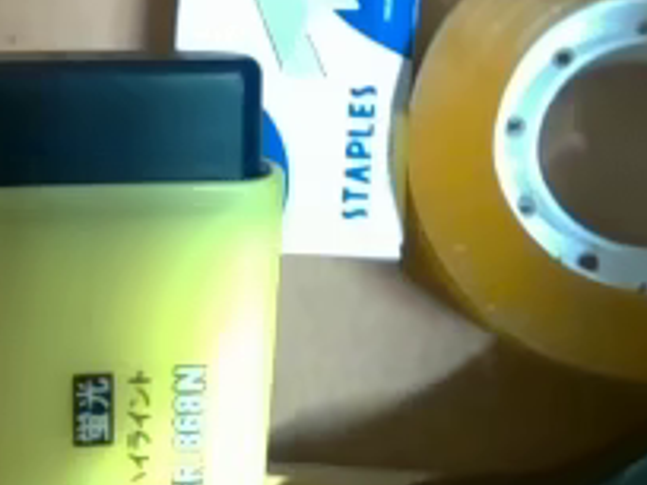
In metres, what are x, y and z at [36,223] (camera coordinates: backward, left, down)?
(-0.068, 0.020, -0.001)

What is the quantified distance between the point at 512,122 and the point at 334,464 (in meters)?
0.050

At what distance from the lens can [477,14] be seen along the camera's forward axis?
135mm

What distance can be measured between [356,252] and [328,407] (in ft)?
0.076

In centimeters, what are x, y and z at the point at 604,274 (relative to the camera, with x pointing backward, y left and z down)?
(-13.4, -3.3, 0.4)

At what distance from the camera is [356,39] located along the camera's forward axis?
134 millimetres

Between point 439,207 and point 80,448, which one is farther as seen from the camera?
point 439,207

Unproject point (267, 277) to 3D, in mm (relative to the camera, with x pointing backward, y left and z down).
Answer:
(-77, 4, 3)

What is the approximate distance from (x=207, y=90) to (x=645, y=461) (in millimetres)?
73

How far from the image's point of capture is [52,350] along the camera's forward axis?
71 mm

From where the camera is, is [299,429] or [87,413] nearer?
[87,413]

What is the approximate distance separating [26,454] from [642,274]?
8.6cm

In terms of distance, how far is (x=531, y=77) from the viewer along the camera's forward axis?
0.447ft

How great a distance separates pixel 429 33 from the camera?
14.4cm

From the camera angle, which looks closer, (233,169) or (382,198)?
(233,169)

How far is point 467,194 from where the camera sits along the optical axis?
0.135 meters

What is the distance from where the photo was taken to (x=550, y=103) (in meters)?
0.139

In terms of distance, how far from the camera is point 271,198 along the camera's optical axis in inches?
2.95

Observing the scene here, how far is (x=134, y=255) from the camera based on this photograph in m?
0.071

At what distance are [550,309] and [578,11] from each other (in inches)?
1.43
